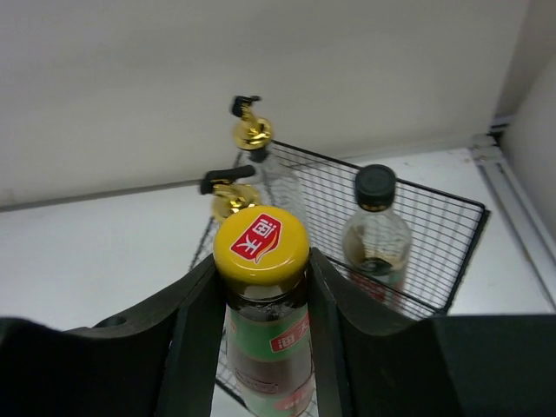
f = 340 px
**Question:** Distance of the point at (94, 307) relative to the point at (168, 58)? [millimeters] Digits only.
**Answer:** 422

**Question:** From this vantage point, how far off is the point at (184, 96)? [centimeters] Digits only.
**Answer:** 58.6

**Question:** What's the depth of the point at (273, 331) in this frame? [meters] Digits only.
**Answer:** 0.132

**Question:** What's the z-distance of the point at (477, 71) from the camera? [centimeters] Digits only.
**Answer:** 55.6

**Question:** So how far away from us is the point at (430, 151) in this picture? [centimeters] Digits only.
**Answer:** 64.3

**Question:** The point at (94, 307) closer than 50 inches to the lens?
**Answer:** yes

